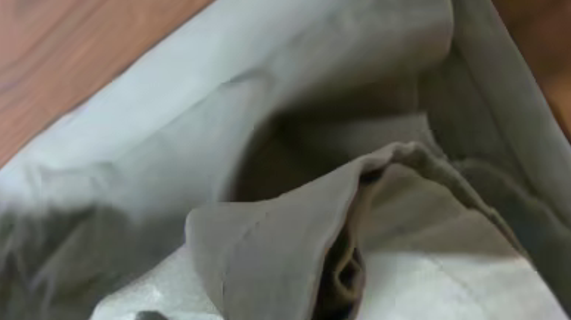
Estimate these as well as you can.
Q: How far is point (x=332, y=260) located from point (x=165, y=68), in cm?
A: 18.8 cm
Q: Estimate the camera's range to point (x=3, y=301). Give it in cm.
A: 33.1 cm
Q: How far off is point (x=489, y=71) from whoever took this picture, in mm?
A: 172 mm
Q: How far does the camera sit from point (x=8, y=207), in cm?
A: 32.8 cm
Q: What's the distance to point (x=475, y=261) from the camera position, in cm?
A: 16.8 cm
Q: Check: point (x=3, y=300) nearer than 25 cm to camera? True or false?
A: false
